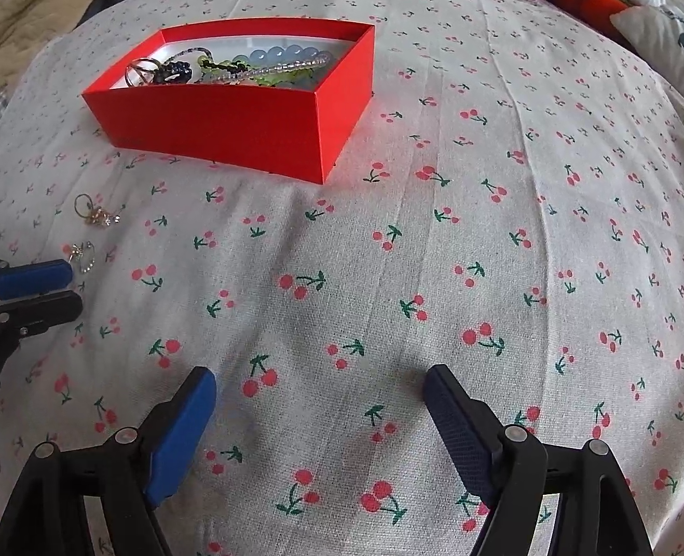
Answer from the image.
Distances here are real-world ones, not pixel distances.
Distance of the spot at (417, 263) relative to the spot at (101, 353)? Answer in a sentence.
The distance separating the spot at (101, 353) and the spot at (417, 263) is roughly 5.9 inches.
Estimate the camera's range to the spot at (101, 353). Answer in a sentence.
The distance between the lens and the spot at (101, 353) is 4.5 inches.
Report the depth value at the spot at (354, 290). Answer in a sentence.
Seen from the camera, the spot at (354, 290) lies at a depth of 5.1 inches.
Give the 3D distance separating the spot at (557, 428) and the spot at (257, 243). Answer in a sentence.
The estimated distance from the spot at (257, 243) to the spot at (557, 428) is 6.2 inches.
What depth would a depth sensor at the camera report for the spot at (257, 243)? Tell me briefly.
The spot at (257, 243) is at a depth of 5.6 inches.
Roughly how far is the spot at (310, 236) from the spot at (354, 290) in the actual scene? Answer in a sentence.
As the crow flies, the spot at (310, 236) to the spot at (354, 290) is 1.3 inches.
